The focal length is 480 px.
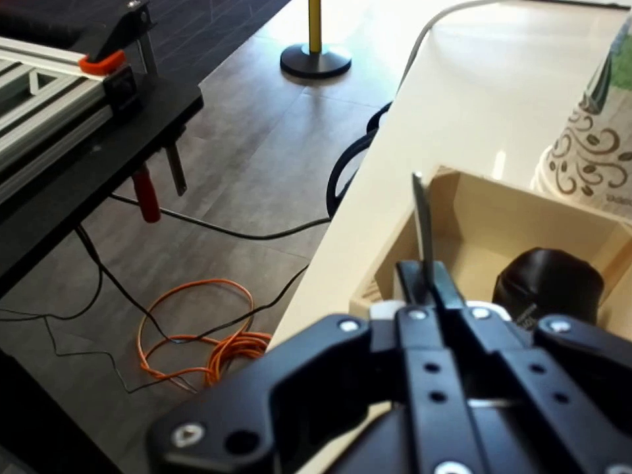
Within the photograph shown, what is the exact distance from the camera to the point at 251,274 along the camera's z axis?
1.407m

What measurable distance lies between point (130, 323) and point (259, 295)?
1.129 feet

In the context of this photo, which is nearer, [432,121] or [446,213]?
[446,213]

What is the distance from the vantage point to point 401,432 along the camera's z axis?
8.3 cm

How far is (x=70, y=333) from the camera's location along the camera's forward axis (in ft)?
4.192

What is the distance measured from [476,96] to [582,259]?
0.250 m

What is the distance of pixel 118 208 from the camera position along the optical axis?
161.0 centimetres

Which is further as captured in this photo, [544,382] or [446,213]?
[446,213]

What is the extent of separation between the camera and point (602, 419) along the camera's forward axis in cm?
7.9

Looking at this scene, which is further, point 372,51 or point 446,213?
point 372,51

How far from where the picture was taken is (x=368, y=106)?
200.7 centimetres

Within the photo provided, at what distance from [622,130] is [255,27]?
8.348ft

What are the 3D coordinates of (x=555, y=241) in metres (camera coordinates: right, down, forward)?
(0.150, 0.003, 0.299)

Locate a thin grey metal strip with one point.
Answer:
(424,220)

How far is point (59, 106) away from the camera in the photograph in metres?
0.413

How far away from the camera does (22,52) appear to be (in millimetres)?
483

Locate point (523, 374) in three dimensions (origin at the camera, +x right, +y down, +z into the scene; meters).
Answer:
(0.041, 0.027, 0.094)

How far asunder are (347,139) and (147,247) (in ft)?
2.742
